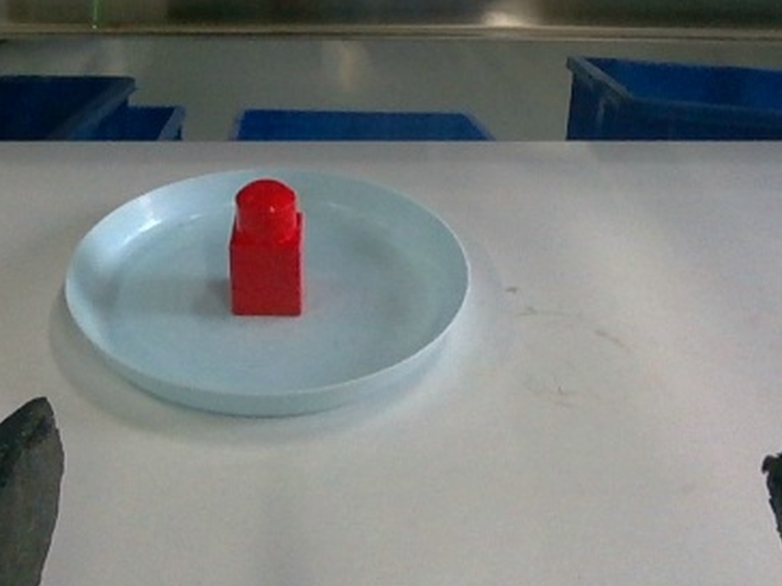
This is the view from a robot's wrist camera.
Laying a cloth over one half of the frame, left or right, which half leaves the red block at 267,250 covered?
left
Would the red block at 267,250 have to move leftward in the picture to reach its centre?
no
